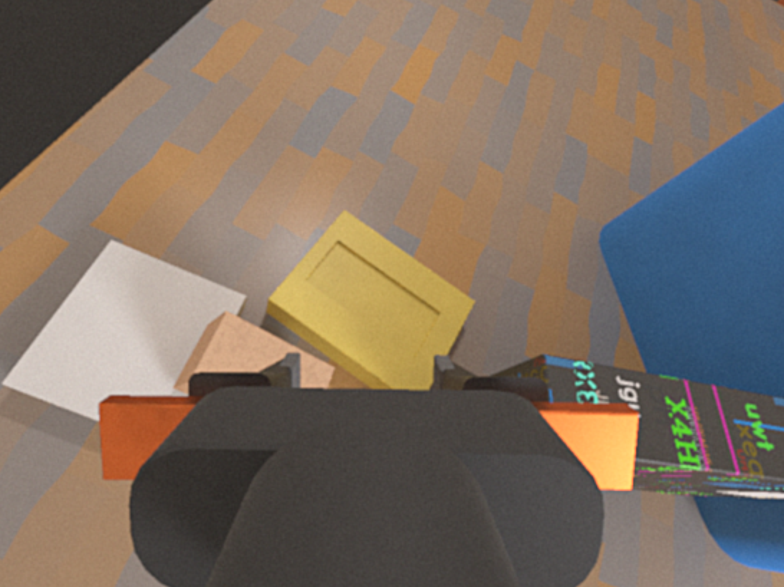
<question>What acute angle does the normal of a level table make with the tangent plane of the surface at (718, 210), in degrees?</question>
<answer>0 deg</answer>
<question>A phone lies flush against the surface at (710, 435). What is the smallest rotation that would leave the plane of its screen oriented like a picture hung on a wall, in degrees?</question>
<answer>90 deg</answer>
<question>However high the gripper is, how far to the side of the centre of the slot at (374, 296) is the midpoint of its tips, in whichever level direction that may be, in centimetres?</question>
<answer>9 centimeters</answer>
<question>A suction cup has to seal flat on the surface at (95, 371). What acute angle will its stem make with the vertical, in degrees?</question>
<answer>0 deg</answer>
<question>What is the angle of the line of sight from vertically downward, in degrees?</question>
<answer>29 deg</answer>
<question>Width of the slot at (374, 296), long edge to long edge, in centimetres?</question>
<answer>4 centimeters</answer>
